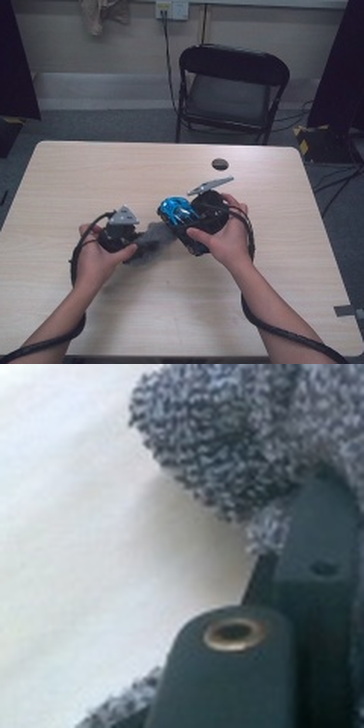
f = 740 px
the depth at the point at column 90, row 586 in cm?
15 cm.
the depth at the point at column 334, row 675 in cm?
7 cm.
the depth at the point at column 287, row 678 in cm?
6 cm.
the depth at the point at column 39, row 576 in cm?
15 cm.
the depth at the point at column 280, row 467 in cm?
11 cm.
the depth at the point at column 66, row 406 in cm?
17 cm.
